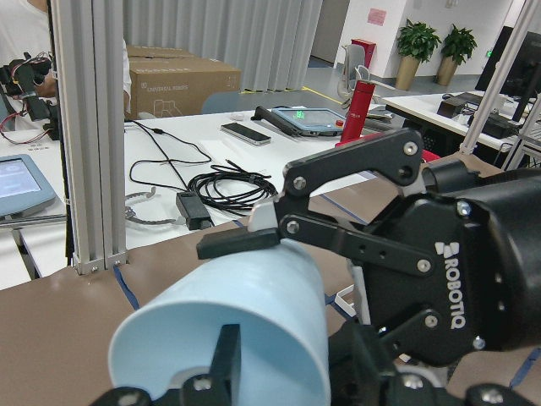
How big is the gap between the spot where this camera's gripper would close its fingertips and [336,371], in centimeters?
3.0

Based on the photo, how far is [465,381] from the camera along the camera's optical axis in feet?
1.669

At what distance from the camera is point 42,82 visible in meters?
1.041

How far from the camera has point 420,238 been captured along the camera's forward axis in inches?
6.74

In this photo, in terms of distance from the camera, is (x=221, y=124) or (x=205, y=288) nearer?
(x=205, y=288)

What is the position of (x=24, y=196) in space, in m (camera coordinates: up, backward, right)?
(0.015, -0.743, -0.472)

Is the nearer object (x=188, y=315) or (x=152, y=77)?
(x=188, y=315)

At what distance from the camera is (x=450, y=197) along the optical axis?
173 mm

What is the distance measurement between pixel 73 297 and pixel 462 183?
0.485 meters

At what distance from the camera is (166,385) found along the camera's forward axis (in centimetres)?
15.8

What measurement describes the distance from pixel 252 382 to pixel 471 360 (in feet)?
1.633

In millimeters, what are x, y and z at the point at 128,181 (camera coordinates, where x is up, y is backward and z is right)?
(55, -927, -340)

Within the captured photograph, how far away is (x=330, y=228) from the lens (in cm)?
16.6

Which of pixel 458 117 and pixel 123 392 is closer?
pixel 123 392

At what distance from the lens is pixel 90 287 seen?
1.720 ft

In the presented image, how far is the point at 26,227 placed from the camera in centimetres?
70.6

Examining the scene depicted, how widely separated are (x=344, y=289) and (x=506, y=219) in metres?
0.461

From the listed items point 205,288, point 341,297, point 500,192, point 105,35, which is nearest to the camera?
point 205,288

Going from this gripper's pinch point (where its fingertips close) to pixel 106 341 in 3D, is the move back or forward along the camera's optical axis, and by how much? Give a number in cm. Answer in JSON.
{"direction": "forward", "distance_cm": 30.1}

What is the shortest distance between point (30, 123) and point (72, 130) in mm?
810

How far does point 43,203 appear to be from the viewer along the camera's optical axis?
2.458 ft

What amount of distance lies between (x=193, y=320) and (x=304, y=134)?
4.115ft

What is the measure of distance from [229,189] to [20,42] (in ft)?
3.079

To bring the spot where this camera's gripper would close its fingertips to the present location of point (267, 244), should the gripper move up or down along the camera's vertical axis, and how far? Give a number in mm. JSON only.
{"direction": "up", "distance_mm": 40}

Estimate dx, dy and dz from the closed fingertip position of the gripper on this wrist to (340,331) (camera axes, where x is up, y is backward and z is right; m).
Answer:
(-0.007, -0.039, 0.022)

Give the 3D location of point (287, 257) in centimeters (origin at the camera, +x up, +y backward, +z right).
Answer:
(-2.4, -18.0, 0.7)

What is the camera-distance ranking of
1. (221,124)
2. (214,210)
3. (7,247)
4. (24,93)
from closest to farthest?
(7,247) → (214,210) → (24,93) → (221,124)
